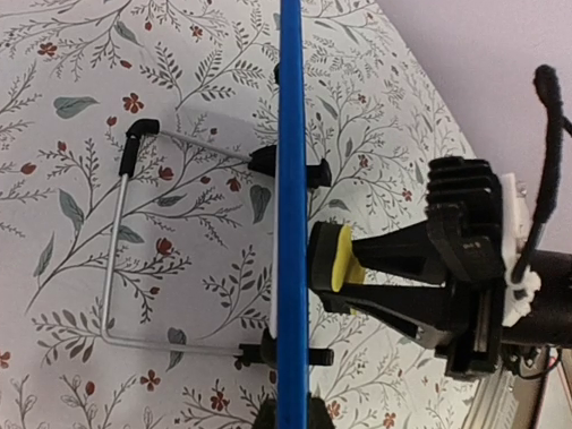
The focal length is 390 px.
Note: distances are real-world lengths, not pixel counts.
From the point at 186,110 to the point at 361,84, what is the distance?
24.8 cm

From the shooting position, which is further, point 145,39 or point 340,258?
point 145,39

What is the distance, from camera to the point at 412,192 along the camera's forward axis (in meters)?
0.45

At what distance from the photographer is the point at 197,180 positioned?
277mm

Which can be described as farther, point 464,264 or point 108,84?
point 108,84

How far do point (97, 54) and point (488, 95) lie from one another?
60.3 centimetres

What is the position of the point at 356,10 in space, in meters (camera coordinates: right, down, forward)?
(0.104, -0.305, 0.516)

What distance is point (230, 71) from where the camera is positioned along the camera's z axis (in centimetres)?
32.9

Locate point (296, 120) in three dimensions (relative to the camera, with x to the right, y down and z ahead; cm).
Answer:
(0.2, -2.1, 8.5)

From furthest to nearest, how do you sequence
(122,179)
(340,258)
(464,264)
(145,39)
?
(145,39)
(122,179)
(340,258)
(464,264)

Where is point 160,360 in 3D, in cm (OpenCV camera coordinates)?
(-7.9, 9.1, 22.1)

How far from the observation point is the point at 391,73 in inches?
20.21

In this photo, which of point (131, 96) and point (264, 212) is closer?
point (131, 96)

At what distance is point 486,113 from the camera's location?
1.992 feet

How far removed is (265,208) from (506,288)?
0.19 meters

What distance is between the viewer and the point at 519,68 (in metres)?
0.53

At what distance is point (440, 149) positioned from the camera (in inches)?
20.70

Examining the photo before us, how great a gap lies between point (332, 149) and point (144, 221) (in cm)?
20.6

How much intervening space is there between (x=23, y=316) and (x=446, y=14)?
2.244 feet

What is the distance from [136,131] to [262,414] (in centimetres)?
22.5

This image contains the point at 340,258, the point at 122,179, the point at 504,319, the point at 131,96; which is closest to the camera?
the point at 504,319

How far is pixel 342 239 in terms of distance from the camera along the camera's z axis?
211 millimetres

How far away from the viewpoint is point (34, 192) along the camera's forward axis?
0.669 feet
